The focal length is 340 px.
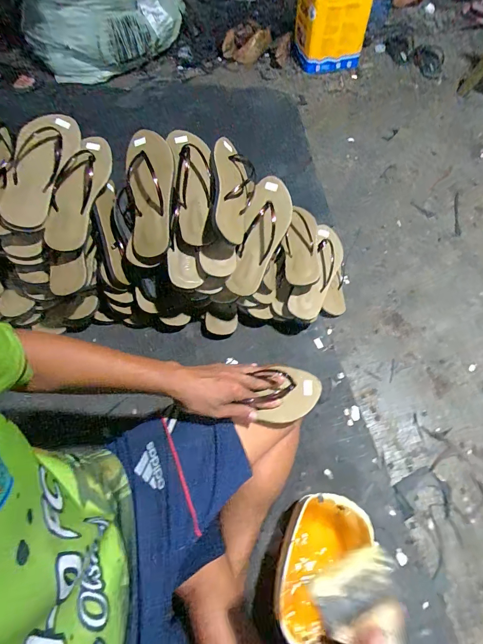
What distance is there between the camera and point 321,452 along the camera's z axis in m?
0.659

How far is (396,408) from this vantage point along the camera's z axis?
72.0 centimetres

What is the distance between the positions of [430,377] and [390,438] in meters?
0.177

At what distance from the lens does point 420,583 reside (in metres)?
0.564

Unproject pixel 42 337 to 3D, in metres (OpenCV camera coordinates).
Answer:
(-0.247, 0.020, 0.420)

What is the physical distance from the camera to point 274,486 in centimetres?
54.8

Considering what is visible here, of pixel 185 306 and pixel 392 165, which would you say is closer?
pixel 185 306

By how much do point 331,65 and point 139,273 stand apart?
1332mm

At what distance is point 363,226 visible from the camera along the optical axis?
1.009 m

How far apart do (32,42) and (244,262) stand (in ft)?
3.540

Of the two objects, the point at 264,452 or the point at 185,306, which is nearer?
the point at 264,452

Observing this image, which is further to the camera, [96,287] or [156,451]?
[96,287]

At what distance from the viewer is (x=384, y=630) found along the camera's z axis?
0.939 ft

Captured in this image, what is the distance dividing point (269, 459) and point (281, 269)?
417mm

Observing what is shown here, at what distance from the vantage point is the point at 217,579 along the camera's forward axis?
0.485m

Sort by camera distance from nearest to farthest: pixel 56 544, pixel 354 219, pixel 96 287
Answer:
1. pixel 56 544
2. pixel 96 287
3. pixel 354 219

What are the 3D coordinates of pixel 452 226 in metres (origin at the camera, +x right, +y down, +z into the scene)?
(0.630, -0.284, 1.004)

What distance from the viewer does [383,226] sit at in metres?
1.011

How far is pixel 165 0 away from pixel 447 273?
1284 millimetres

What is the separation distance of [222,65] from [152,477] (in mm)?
1498

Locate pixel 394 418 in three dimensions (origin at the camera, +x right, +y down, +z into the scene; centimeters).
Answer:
(32.2, 20.4, 71.0)

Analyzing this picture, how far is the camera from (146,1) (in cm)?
112.4

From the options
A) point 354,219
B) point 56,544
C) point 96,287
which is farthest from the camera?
point 354,219
